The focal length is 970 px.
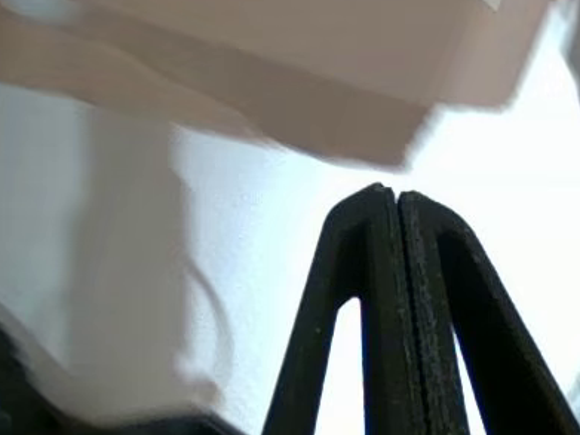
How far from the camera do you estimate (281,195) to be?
34.32 inches

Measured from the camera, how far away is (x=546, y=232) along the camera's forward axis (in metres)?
1.25

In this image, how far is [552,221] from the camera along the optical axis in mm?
1254

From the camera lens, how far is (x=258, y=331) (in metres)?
0.92

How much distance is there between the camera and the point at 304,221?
0.89m

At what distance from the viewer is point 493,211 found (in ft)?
3.73

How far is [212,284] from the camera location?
856 mm

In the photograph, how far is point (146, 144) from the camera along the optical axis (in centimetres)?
74.1

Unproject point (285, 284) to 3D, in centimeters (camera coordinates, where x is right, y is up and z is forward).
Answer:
(-0.4, -6.4, 91.2)

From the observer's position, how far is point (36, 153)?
679 millimetres
